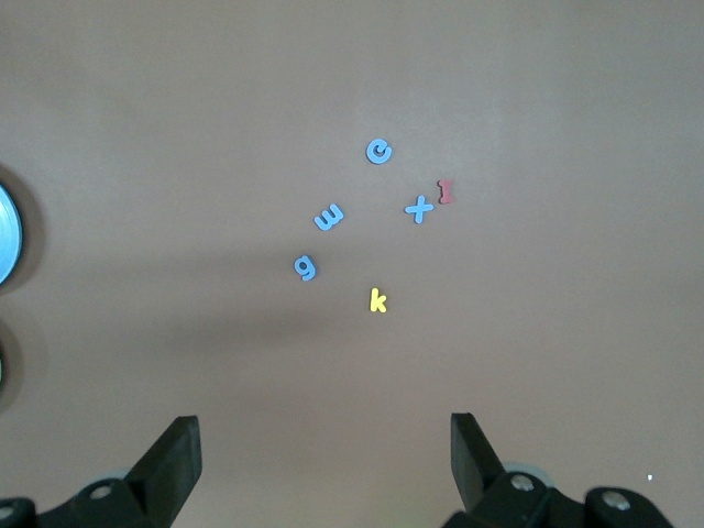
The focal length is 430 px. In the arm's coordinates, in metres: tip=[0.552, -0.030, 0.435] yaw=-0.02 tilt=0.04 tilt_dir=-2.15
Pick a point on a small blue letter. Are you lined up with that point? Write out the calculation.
Small blue letter: pixel (304, 266)
Spot straight below the gripper: (350, 261)
Offset right in the image ≈ -0.065 m
Offset up in the image ≈ -0.006 m
Image right, in the arm's axes = (cos(yaw), sin(yaw)) = (cos(-0.02), sin(-0.02)) = (1.000, -0.020)
Image up, in the arm's axes = (-sin(yaw), cos(yaw)) = (0.020, 1.000)
Move = offset right × image right + offset up × image up = -0.065 × (1.000, -0.020) + (-0.006) × (0.020, 1.000) = (-0.065, -0.005) m
Goal = tip + move = (0.552, -0.030) + (-0.065, -0.005) = (0.487, -0.035) m
Distance to move = √((-0.065)² + (-0.005)²) = 0.065 m
Lined up (within 0.02 m)? 0.065 ≥ 0.02, so no
